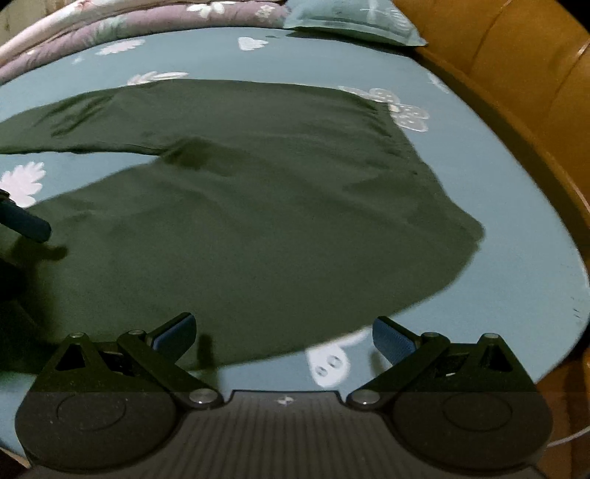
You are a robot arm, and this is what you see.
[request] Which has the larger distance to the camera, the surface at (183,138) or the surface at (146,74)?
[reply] The surface at (146,74).
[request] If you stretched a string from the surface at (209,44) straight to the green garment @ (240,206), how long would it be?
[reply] About 53.3 cm.
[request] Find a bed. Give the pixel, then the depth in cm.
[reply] (498,221), 26.4 cm
